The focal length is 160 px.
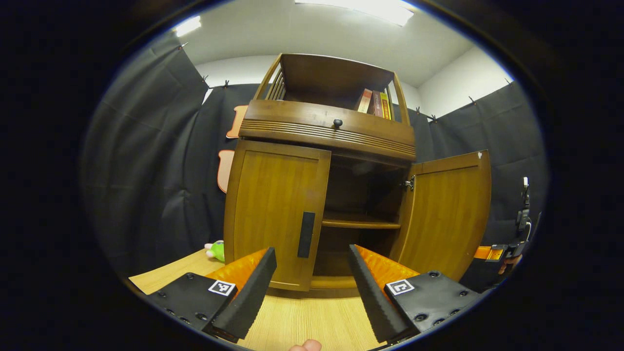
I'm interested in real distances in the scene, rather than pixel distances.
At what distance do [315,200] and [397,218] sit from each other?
0.30 m

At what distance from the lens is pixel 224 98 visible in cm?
98.8

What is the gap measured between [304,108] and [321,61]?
46.7 cm

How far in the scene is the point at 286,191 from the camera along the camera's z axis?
409 mm

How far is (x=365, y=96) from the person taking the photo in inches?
24.31

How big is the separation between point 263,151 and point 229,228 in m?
0.27

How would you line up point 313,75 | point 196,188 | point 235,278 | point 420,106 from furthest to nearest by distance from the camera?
point 420,106 > point 196,188 > point 313,75 > point 235,278

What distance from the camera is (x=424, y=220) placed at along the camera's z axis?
321mm

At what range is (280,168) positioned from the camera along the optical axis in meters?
0.41

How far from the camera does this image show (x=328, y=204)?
0.77 metres

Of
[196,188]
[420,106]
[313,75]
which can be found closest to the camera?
[313,75]

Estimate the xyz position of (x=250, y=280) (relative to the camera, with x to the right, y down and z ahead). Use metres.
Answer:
(-0.043, 0.083, 0.082)

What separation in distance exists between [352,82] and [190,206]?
1356 millimetres

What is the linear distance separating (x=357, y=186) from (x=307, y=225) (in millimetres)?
465

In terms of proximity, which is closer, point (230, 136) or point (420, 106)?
point (230, 136)

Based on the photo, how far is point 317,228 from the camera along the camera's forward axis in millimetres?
394

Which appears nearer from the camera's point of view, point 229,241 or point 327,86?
point 229,241

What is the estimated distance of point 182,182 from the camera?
0.78m

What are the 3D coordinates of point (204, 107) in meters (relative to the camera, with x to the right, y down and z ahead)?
(-0.859, -0.636, 0.911)

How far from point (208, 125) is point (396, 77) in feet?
4.15

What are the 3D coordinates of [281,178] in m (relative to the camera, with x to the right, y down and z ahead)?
(-0.081, 0.004, 0.412)

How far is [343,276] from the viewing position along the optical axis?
1.599ft

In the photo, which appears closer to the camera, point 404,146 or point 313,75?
point 404,146
